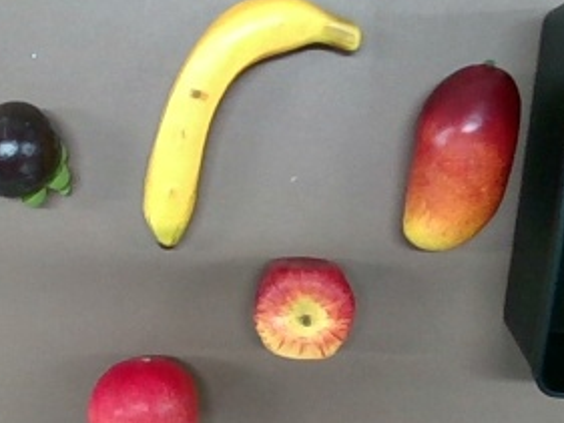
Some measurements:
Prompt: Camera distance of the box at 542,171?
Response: about 48.8 centimeters

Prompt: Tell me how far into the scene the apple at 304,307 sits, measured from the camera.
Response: about 49.3 centimeters

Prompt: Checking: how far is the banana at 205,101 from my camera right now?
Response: about 49.7 centimeters

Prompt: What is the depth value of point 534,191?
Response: about 50.5 centimeters

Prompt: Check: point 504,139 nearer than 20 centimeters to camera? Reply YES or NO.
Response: NO

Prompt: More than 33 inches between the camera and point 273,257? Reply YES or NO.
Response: NO

